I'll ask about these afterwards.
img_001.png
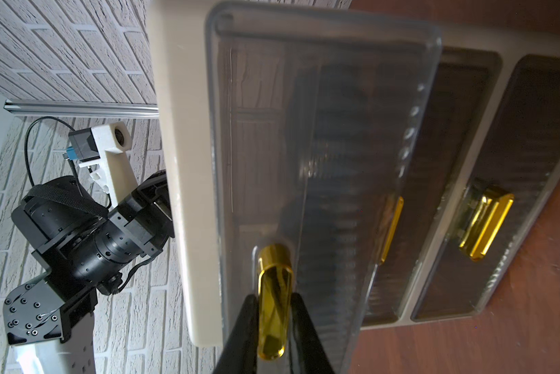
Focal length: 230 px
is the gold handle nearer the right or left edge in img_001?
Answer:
right
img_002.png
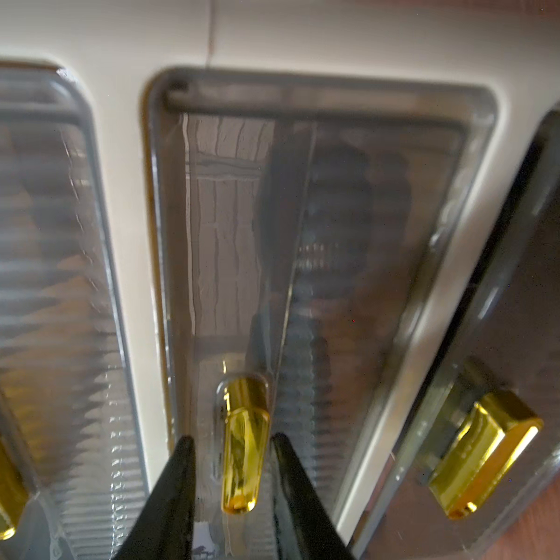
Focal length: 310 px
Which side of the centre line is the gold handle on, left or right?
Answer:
right
